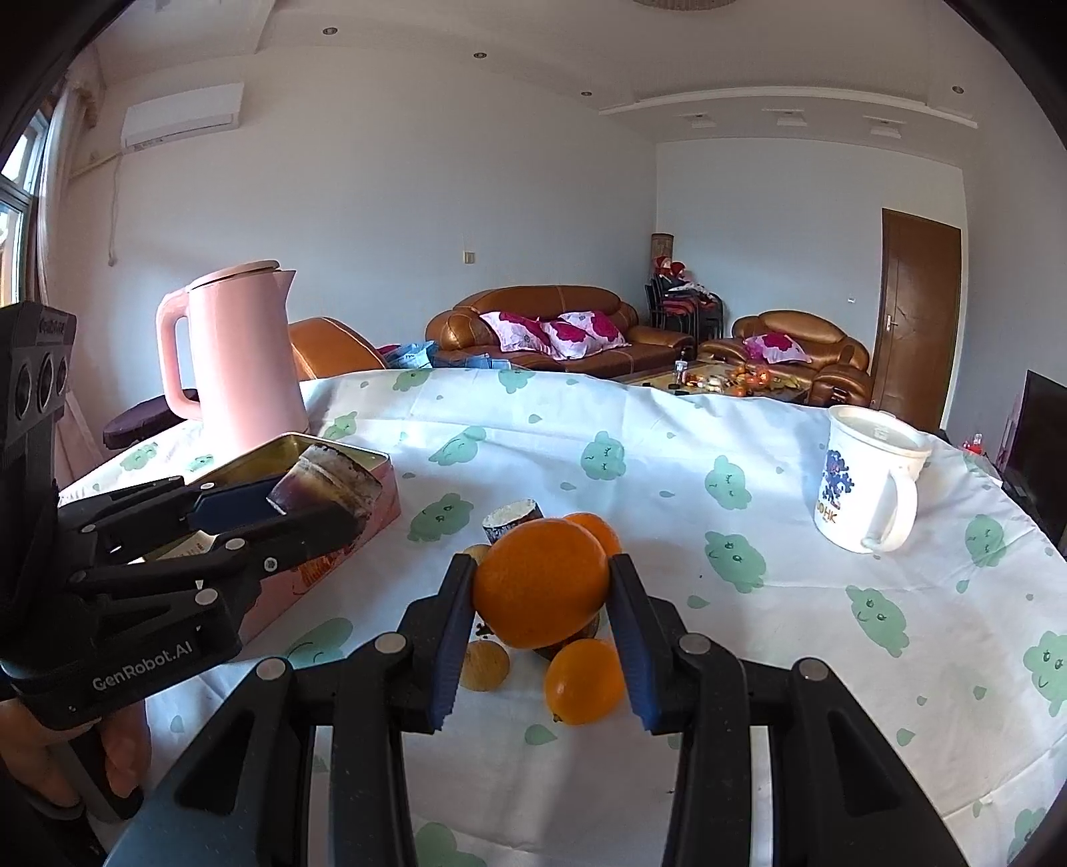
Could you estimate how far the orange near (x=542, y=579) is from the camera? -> 102 millimetres
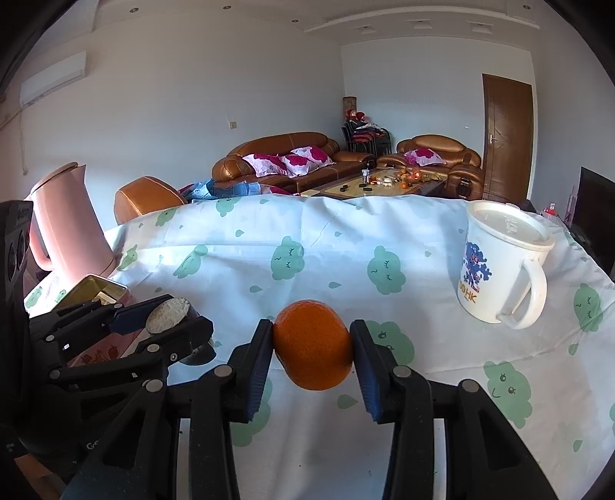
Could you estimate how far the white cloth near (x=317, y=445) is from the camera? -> 117 millimetres
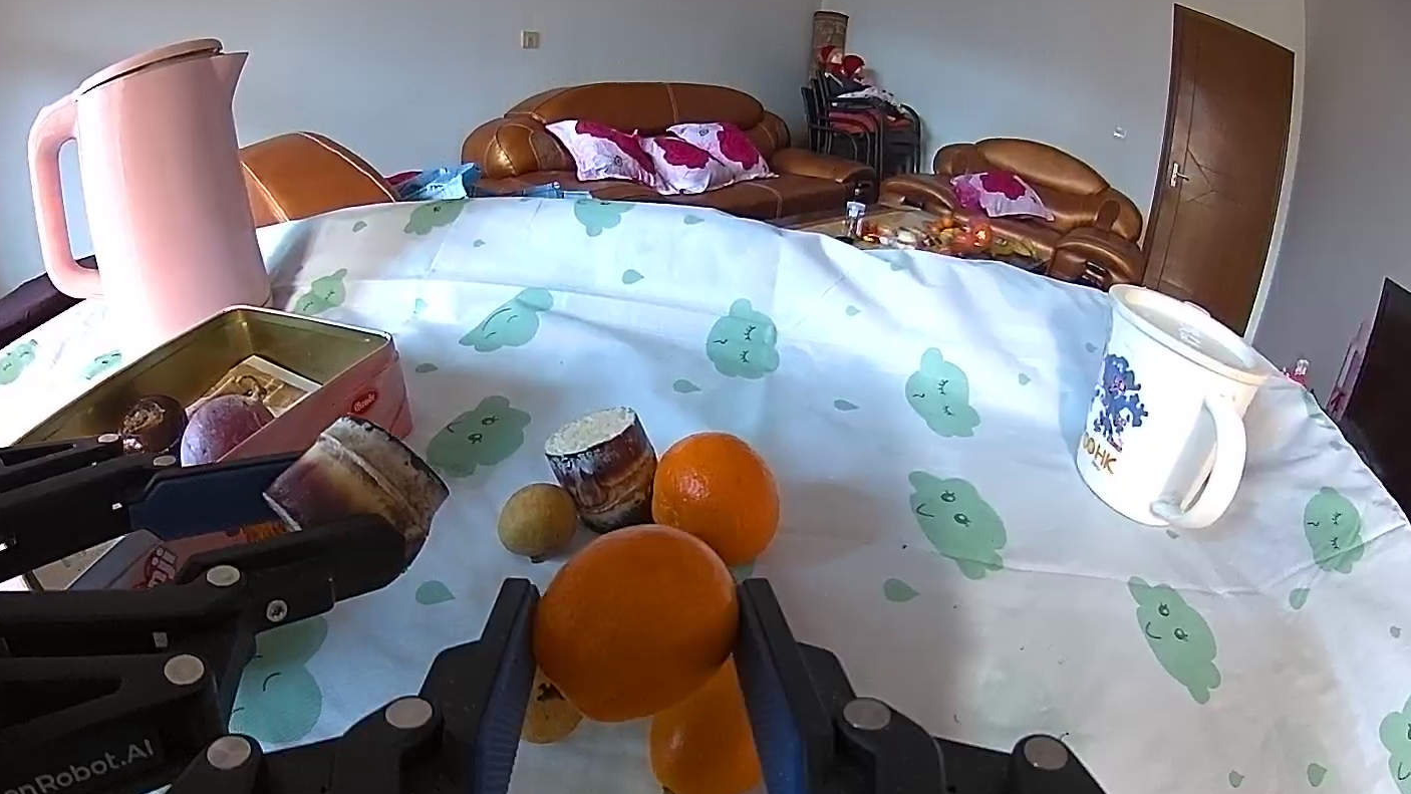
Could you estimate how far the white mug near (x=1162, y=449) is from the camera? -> 207 millimetres
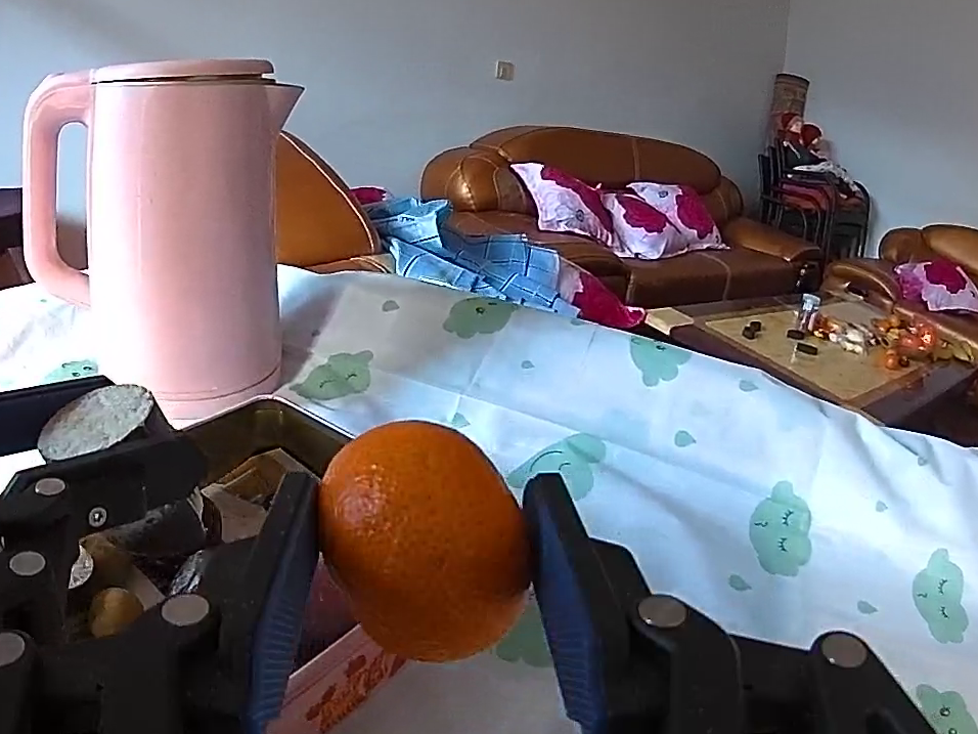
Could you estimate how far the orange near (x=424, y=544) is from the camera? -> 99 millimetres
